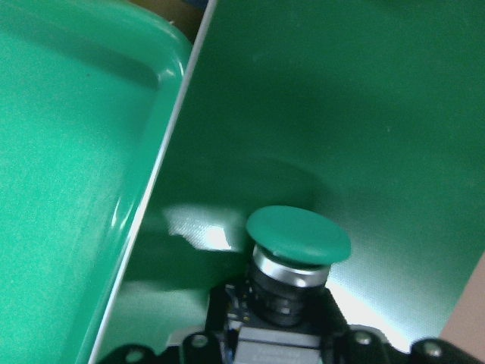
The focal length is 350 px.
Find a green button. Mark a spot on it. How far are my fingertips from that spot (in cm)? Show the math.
Where the fingertips would meet: at (269, 309), depth ≈ 16.0 cm
Green button: at (298, 235), depth ≈ 13.2 cm
Forward = object depth − fingertip depth = 13.2 − 16.0 = -2.8 cm
Right of the fingertips ≈ 0.9 cm
Down from the fingertips ≈ -3.8 cm
Straight-line distance = √(forward² + right² + down²) = √((-2.8)² + 0.9² + (-3.8)²) = 4.8 cm
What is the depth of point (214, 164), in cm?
13.3
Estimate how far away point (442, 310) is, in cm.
16.6
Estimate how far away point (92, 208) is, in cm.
19.7
